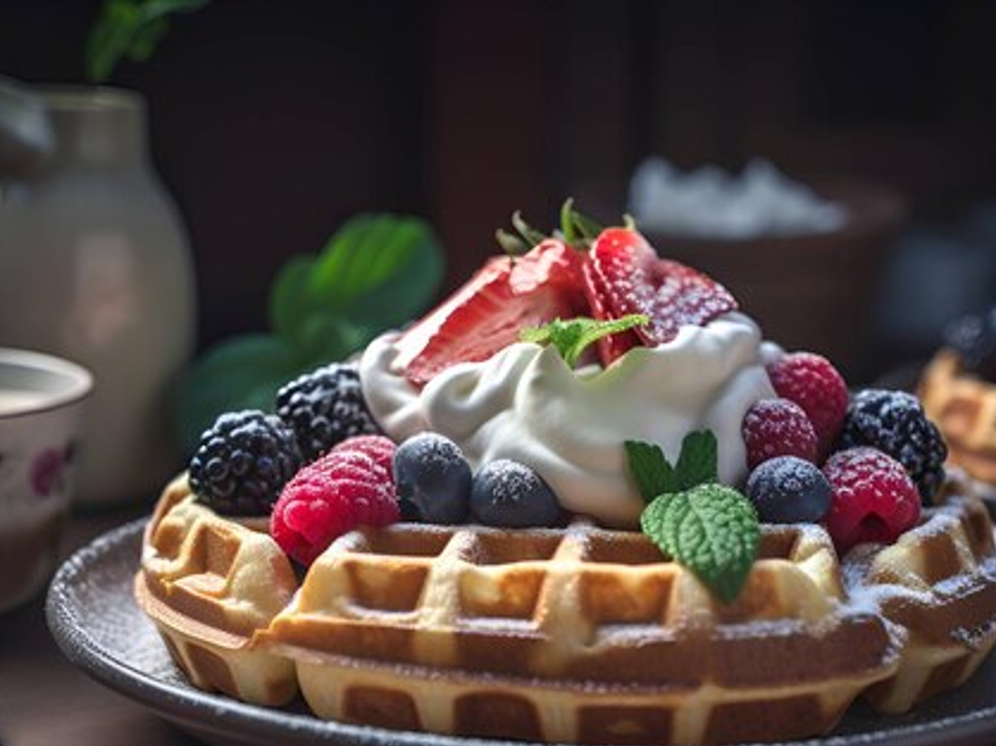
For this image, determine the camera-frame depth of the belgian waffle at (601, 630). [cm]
About 58 cm.
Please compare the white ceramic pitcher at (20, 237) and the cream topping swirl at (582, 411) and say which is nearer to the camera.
Closer: the cream topping swirl
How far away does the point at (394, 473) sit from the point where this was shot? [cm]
It's about 62 cm away.
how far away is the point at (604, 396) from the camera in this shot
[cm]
Close to 62 cm.
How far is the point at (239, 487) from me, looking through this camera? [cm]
Roughly 63 cm.
